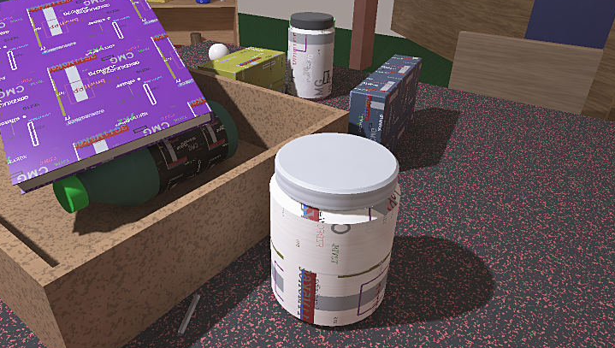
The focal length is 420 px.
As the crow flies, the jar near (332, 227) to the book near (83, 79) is 282mm.
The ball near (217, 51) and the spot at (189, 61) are 79mm apart.
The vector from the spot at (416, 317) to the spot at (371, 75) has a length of 277mm.
